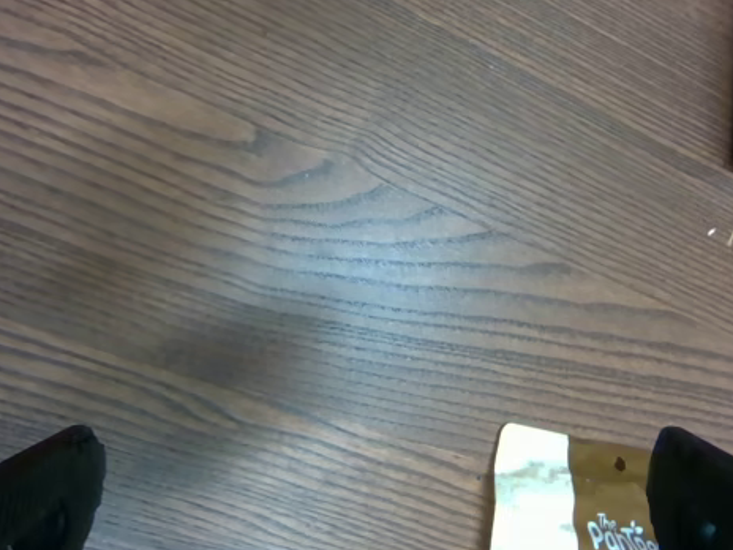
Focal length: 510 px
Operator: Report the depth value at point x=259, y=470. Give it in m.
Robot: It's 0.251 metres away.
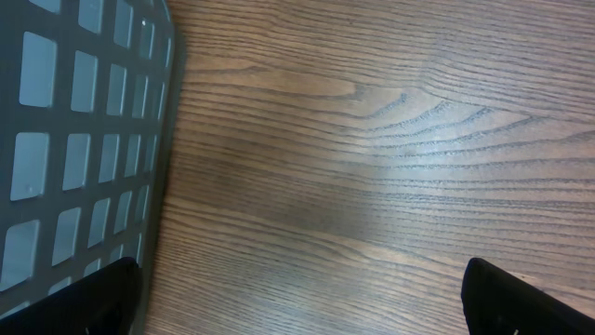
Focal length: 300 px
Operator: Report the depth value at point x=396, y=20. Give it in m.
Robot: It's 0.231 metres away.
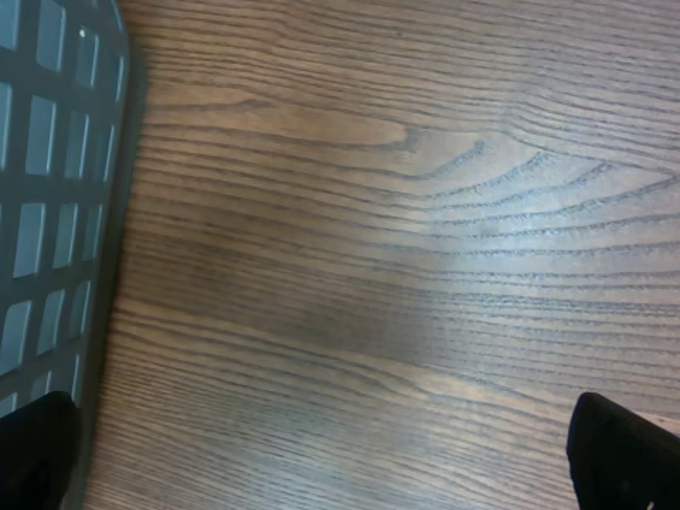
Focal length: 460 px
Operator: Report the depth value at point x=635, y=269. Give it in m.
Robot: It's 0.236 metres away.
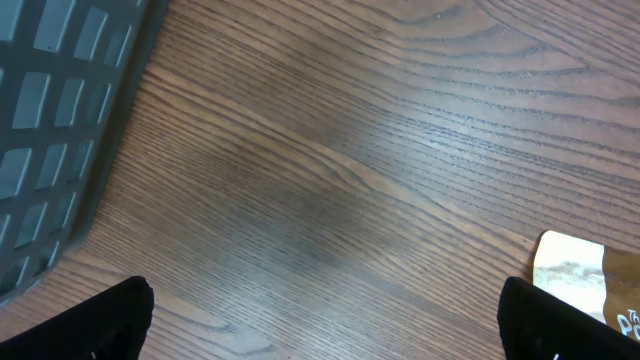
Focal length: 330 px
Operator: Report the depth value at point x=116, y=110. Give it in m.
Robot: It's 0.229 metres away.
